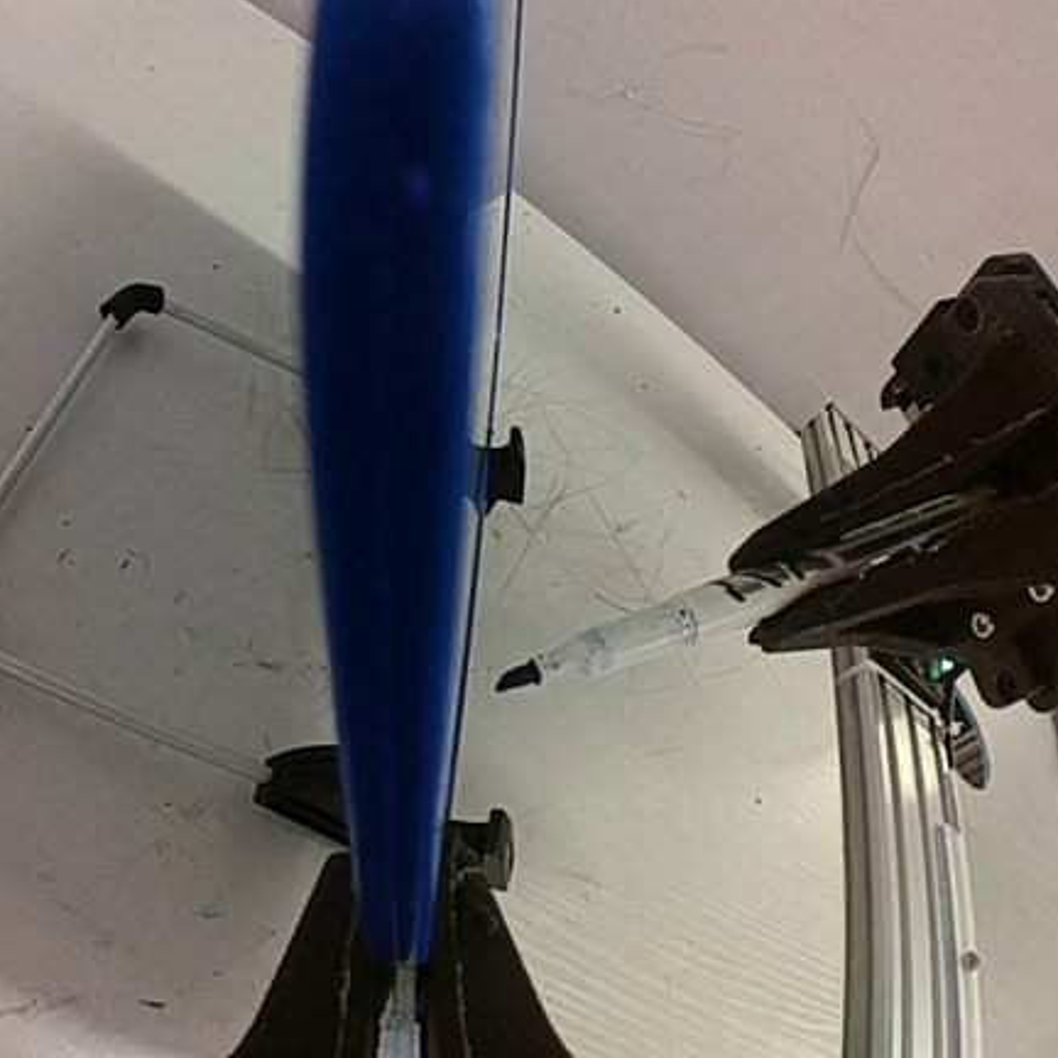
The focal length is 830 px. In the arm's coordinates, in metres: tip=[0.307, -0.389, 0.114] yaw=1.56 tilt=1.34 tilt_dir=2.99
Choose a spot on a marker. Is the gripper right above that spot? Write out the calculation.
Marker: at (740, 598)
Spot straight below the gripper: (158, 997)
Gap right in the picture ~ 0.052 m
Gap up in the picture ~ 0.050 m
Picture right, in the arm's axes = (cos(yaw), sin(yaw)) = (cos(1.56), sin(1.56)) = (0.011, 1.000)
Picture up, in the arm's axes = (-sin(yaw), cos(yaw)) = (-1.000, 0.011)
Move = gap right * picture right + gap up * picture up = 0.052 * (0.011, 1.000) + 0.050 * (-1.000, 0.011) = (-0.049, 0.053) m
Target = tip + move = (0.307, -0.389) + (-0.049, 0.053) = (0.258, -0.336) m
Distance to move = sqrt((-0.049)**2 + 0.053**2) = 0.072 m
Lined up (within 0.02 m)? 0.072 >= 0.02, so no
